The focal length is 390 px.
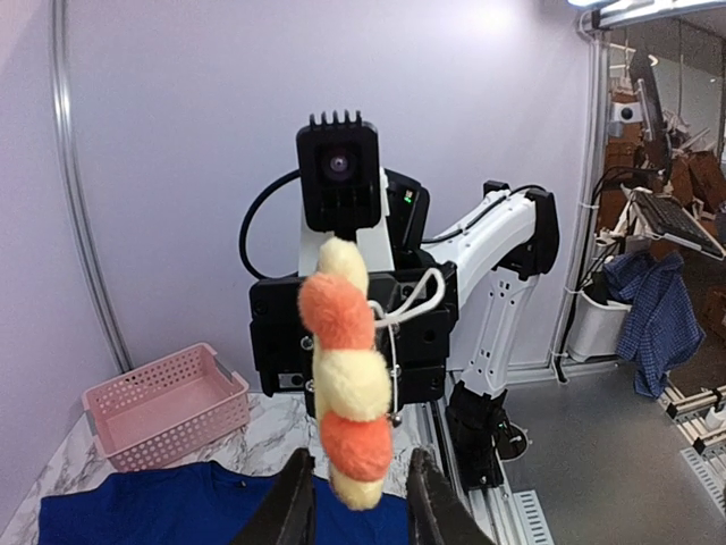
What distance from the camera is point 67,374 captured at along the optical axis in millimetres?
619

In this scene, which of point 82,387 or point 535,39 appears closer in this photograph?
point 535,39

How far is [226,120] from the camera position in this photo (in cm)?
62.3

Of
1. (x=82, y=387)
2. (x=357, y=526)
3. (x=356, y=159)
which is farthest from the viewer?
(x=82, y=387)

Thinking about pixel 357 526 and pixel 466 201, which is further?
pixel 466 201

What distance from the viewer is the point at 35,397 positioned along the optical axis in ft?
1.691

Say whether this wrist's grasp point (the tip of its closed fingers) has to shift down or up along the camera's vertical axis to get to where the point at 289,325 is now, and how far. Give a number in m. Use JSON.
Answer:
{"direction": "up", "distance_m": 0.025}

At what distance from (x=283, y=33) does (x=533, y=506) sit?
0.869 metres

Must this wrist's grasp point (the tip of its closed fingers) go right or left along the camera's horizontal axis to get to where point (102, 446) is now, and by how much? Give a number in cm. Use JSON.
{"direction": "left", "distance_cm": 41.3}

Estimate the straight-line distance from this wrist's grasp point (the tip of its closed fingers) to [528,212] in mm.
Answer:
392

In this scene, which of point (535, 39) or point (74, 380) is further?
point (74, 380)

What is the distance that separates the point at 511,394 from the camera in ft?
2.401

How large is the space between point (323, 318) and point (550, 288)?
0.775 meters

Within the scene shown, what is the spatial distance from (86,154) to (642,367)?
127.0cm

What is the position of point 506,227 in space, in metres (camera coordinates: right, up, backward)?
(0.157, 0.042, -0.392)

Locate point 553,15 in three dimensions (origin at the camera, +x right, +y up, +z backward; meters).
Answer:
(0.345, 0.447, -0.530)

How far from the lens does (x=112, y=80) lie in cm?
58.4

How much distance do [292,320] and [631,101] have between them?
721mm

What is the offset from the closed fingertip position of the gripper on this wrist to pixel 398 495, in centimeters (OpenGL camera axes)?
(5.9, -29.4, -42.3)

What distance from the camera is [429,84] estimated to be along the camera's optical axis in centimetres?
59.6

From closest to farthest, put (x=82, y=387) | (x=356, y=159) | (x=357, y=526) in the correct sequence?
(x=356, y=159)
(x=357, y=526)
(x=82, y=387)

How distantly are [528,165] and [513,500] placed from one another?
0.573 meters

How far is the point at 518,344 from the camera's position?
787mm

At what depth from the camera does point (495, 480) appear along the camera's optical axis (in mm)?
532

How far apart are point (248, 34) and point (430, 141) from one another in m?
0.367

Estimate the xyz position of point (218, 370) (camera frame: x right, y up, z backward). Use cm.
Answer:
(-28.4, -20.9, -72.6)

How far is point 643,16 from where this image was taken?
14.64 inches
